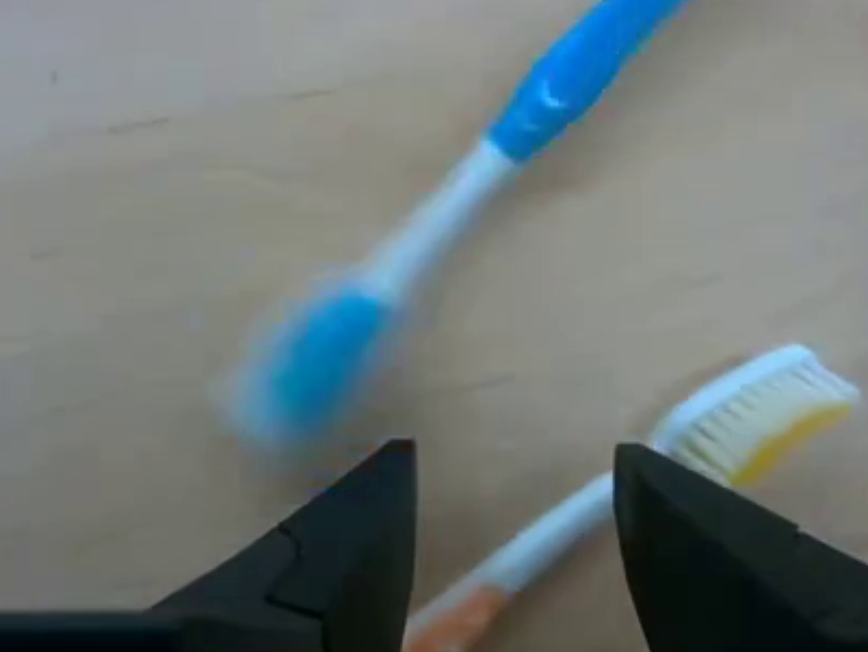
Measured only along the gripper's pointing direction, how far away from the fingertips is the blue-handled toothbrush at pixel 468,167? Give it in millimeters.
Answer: approximately 32 mm
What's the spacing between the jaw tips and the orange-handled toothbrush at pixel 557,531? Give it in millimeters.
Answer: approximately 16 mm
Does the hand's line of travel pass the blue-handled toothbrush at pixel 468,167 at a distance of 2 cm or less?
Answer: nope
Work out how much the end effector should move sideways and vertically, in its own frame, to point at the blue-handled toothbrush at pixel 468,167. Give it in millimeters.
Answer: left: 7 mm and up: 42 mm
